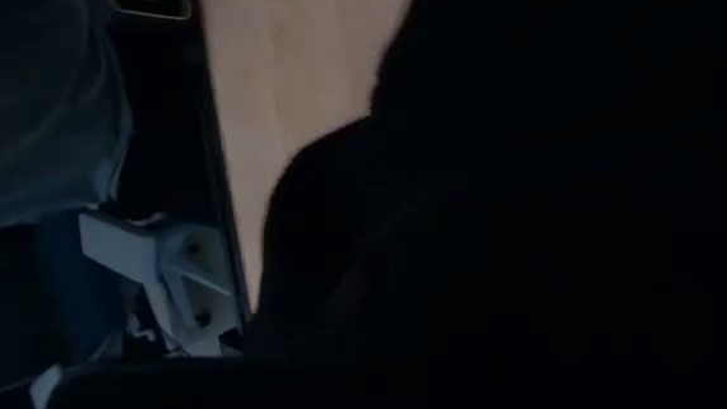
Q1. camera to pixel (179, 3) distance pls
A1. 238 mm

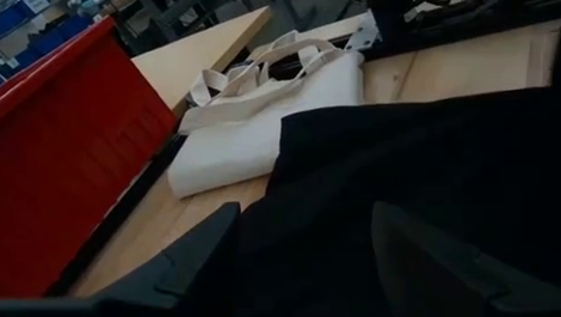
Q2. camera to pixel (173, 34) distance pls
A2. 3516 mm

